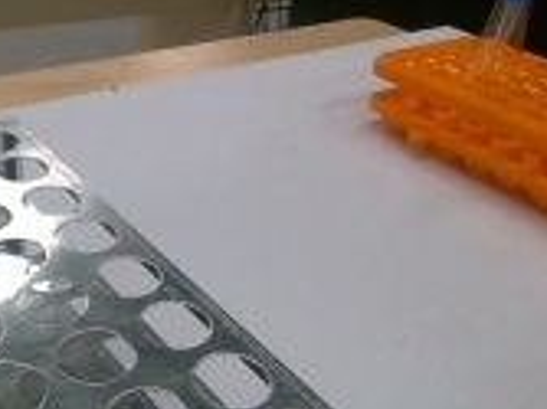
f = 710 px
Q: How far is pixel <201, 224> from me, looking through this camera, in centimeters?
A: 36.2 centimeters
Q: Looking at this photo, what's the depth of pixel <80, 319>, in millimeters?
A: 181 millimeters
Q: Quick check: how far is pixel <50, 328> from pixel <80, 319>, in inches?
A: 0.3 inches
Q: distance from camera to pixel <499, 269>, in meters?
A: 0.367 meters
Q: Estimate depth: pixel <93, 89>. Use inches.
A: 21.3 inches
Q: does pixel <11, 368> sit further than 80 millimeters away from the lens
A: yes
